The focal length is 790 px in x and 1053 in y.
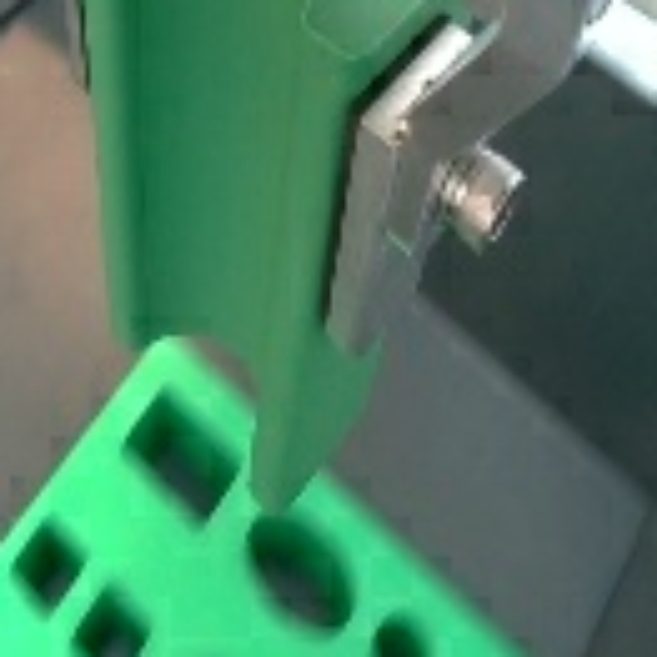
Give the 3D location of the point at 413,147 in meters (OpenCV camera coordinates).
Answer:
(0.012, -0.019, 0.114)

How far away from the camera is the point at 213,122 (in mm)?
153

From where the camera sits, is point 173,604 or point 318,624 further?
point 318,624

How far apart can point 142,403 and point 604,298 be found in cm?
25.0

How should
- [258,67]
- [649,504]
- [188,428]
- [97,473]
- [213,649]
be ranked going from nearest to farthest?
[258,67] → [213,649] → [97,473] → [188,428] → [649,504]

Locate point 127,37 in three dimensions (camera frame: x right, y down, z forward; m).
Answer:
(-0.039, -0.042, 0.146)

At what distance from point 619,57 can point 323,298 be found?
0.312 metres

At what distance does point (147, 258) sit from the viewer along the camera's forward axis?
178 mm

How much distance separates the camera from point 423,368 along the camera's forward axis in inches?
19.38

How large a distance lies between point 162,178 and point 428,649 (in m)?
0.257

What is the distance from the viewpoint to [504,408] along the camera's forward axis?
19.32 inches

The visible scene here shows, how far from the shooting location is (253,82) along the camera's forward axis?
144 millimetres

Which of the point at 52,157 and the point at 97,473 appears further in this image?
the point at 52,157

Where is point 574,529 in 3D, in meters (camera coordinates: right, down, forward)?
(0.135, 0.084, 0.465)

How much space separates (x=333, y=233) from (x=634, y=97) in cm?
31.3

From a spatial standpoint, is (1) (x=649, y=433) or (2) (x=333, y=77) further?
(1) (x=649, y=433)

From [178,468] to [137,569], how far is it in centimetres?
7.4

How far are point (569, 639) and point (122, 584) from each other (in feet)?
0.779

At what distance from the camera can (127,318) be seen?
0.186 metres

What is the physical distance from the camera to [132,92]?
154 mm

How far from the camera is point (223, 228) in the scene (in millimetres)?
165

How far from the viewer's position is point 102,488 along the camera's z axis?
0.368 meters

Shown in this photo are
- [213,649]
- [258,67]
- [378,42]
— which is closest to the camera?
[378,42]
